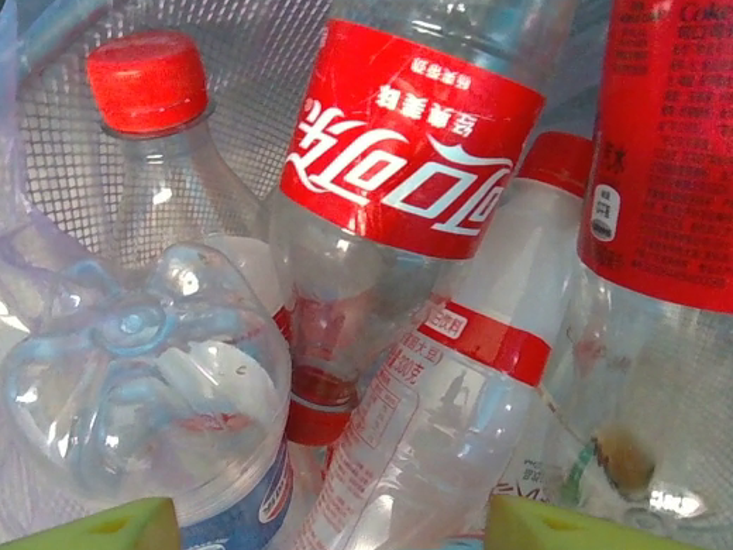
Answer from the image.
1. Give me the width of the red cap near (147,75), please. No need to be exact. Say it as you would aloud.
twenty-nine millimetres
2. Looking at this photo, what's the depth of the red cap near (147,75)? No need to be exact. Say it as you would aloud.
one hundred forty millimetres
